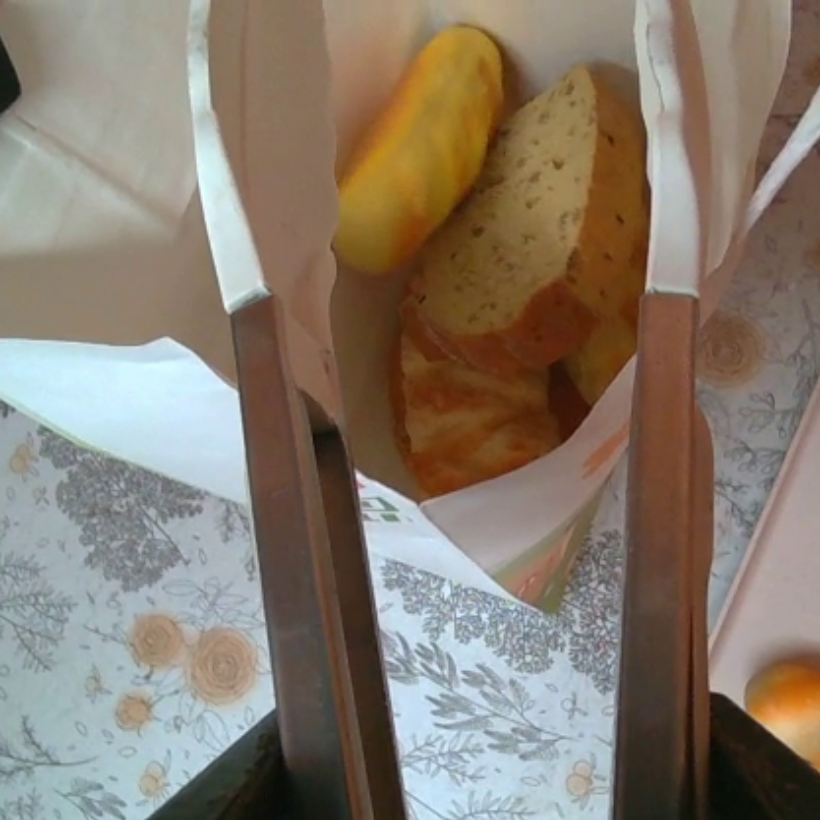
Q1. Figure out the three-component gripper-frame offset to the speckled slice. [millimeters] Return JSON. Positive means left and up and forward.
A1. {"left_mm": -16, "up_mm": 36, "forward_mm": 191}

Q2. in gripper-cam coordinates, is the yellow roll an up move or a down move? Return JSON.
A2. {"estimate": "up"}

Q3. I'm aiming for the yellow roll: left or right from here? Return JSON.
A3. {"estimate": "left"}

